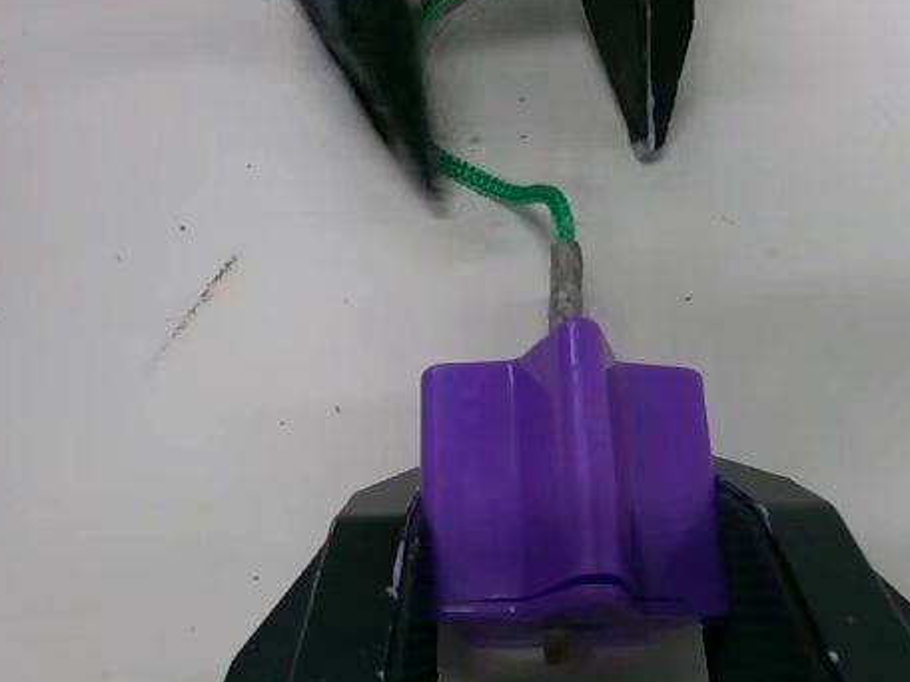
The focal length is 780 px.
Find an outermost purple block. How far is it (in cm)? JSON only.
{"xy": [567, 453], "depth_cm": 7.5}
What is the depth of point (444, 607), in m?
0.077
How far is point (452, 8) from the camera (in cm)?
13.7
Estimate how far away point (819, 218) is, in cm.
12.1
